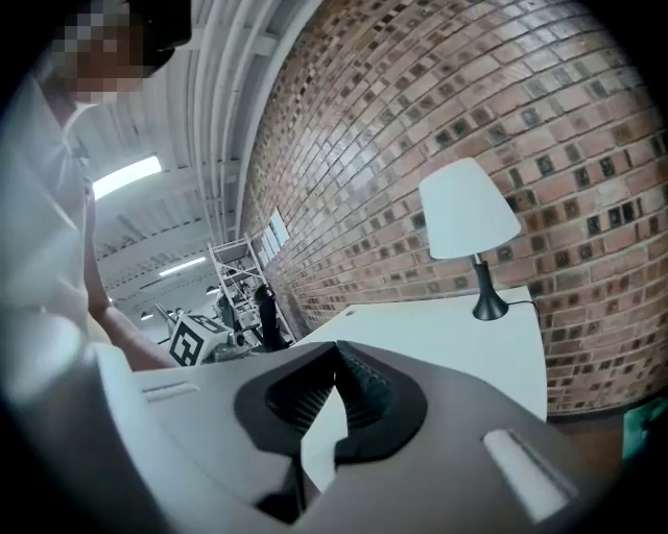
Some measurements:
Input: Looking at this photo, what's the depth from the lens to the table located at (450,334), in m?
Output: I'd estimate 0.319 m.
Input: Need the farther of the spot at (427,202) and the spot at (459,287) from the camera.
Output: The spot at (459,287), by depth.
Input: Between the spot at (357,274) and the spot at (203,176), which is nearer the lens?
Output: The spot at (357,274).
